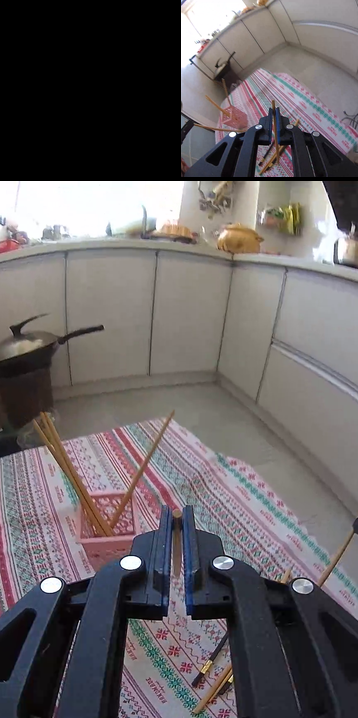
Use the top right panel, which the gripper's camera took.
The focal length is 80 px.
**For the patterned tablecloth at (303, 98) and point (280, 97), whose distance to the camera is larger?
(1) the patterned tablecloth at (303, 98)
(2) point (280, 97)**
2

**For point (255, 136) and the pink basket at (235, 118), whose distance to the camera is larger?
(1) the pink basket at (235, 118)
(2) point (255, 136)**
1

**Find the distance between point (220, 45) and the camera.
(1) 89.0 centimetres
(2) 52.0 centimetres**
1

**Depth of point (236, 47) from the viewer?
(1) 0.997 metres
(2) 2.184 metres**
1

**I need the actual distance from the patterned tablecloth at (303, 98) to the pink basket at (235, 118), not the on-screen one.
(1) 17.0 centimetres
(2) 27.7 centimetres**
2

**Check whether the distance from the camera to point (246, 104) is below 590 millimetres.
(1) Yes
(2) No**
1

